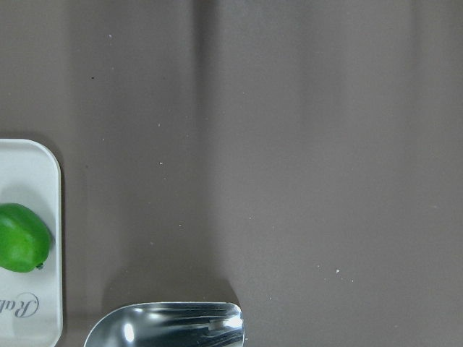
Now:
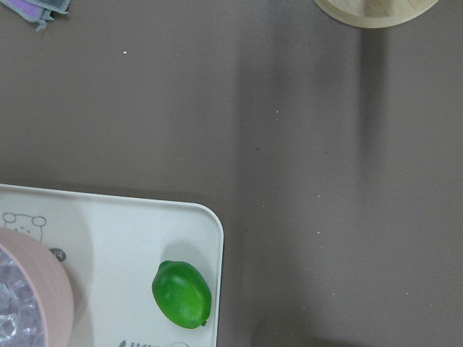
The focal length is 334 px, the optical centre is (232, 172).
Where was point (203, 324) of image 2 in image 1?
[39, 266]
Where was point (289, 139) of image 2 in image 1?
[124, 66]
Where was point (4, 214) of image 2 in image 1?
out of view
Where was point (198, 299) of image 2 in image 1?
[27, 240]
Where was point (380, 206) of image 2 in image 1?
[220, 131]
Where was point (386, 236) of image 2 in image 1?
[227, 161]
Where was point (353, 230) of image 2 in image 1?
[195, 159]
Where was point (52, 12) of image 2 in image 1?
out of view
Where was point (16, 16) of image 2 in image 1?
out of view
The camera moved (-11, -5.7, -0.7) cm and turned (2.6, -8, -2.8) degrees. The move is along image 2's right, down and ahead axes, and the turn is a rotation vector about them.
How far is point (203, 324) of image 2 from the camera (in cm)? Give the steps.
In image 1: (39, 266)
Lens distortion: small
With the camera's turn undone = (39, 266) rotated by (-2.6, 8, 2.8) degrees = (91, 268)
Disparity in x = 91 - 203 = -112 px
Pixels from centre = 91 - 232 = -141 px
Depth = (focal length * move right - pixels from centre * move ahead) / disparity = (334 * (-11) - (-141) * (-0.7)) / (-112) = (-3674 - 98.7) / (-112) = -3772.7 / (-112) = 33.7 cm
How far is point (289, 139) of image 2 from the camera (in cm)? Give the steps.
In image 1: (124, 66)
Lens distortion: small
With the camera's turn undone = (124, 66) rotated by (-2.6, 8, 2.8) degrees = (179, 82)
Disparity in x = 179 - 289 = -110 px
Pixels from centre = 179 - 232 = -53 px
Depth = (focal length * move right - pixels from centre * move ahead) / disparity = (334 * (-11) - (-53) * (-0.7)) / (-110) = (-3674 - 37.1) / (-110) = -3711.1 / (-110) = 33.7 cm
